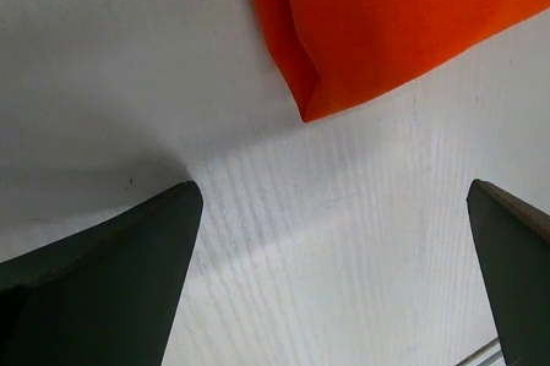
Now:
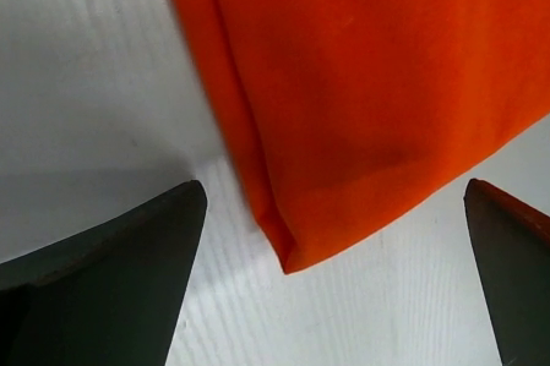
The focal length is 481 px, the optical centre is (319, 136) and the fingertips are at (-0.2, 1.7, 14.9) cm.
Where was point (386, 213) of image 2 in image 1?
[426, 57]
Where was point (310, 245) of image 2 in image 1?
[336, 82]
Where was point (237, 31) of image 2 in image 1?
out of view
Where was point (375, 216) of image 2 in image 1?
[413, 58]
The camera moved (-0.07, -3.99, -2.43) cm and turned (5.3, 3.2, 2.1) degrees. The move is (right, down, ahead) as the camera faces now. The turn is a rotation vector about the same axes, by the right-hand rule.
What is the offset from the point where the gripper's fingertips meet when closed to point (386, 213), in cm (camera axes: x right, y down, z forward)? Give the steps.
Match in image 1: (426, 57)
Lens distortion: small
Without the rotation = (426, 57) rotated by (-5.3, -3.2, -2.1) degrees = (395, 99)
Shift in y = 99 - 213 = -114 px
Pixels from centre = 99 - 136 = -37 px
Depth = (focal length × move down - pixels from centre × move ahead) / shift = (481 × (-3.99) - (-37) × (-2.43)) / (-114) = (-1919.19 - 89.91) / (-114) = -2009.1 / (-114) = 17.6 cm
Right of the camera = (x - centre x) × depth / focal length = (386 - 319) × 17.6 / 481 = 2.5 cm
Down from the camera = (y - centre y) × depth / focal length = (213 - 136) × 17.6 / 481 = 2.8 cm
From the fingertips = (right, down, depth) - fingertips = (2.5, 2.8, 17.6) - (-0.2, 1.7, 14.9) = (2.7, 1.1, 2.7) cm
Between the fingers? no
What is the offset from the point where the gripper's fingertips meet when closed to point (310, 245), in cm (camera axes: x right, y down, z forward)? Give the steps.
Match in image 1: (336, 82)
Lens distortion: small
Without the rotation = (336, 82) rotated by (-5.3, -3.2, -2.1) degrees = (308, 127)
Shift in y = 127 - 245 = -118 px
Pixels from centre = 127 - 136 = -9 px
Depth = (focal length × move down - pixels from centre × move ahead) / shift = (481 × (-3.99) - (-9) × (-2.43)) / (-118) = (-1919.19 - 21.87) / (-118) = -1941.06 / (-118) = 16.4 cm
Right of the camera = (x - centre x) × depth / focal length = (310 - 319) × 16.4 / 481 = -0.3 cm
Down from the camera = (y - centre y) × depth / focal length = (245 - 136) × 16.4 / 481 = 3.7 cm
From the fingertips = (right, down, depth) - fingertips = (-0.3, 3.7, 16.4) - (-0.2, 1.7, 14.9) = (-0.1, 2.0, 1.5) cm
Between the fingers? no
